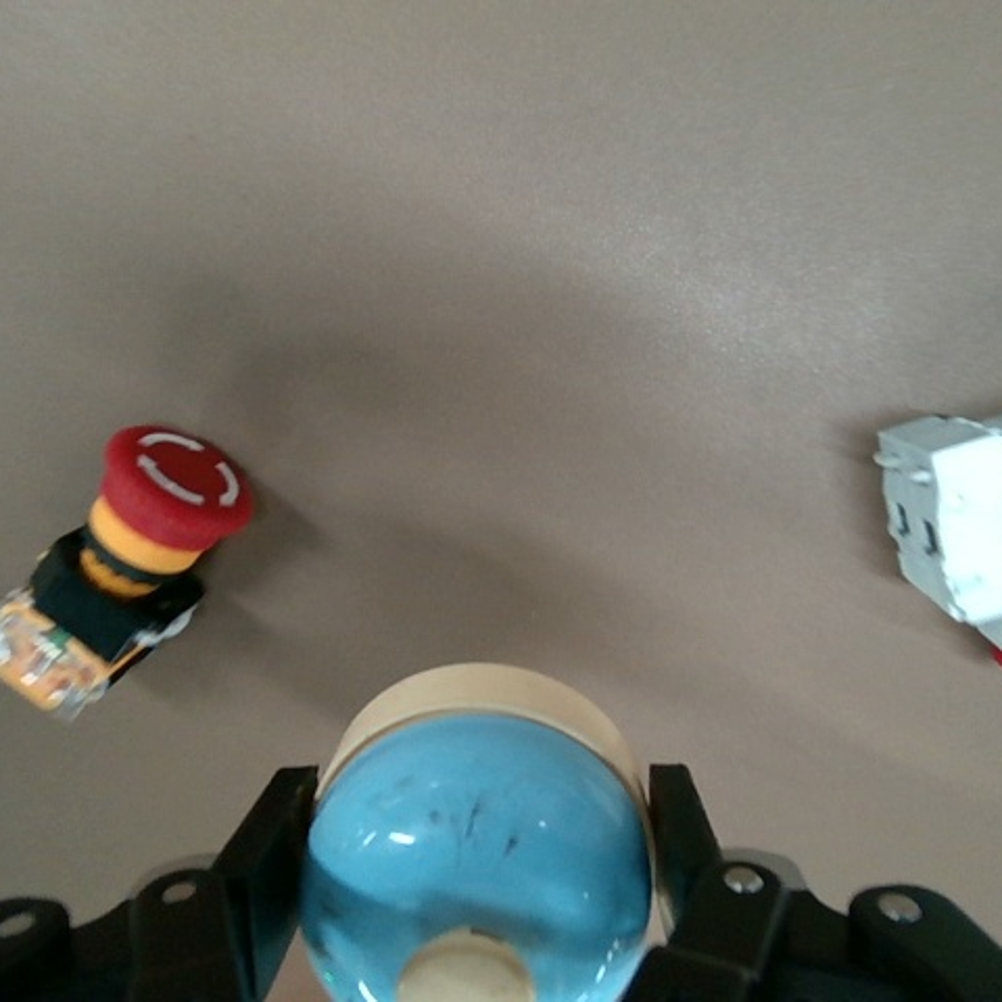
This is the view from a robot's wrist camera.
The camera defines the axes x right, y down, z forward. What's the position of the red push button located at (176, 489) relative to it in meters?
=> (-0.087, -0.004, 0.196)
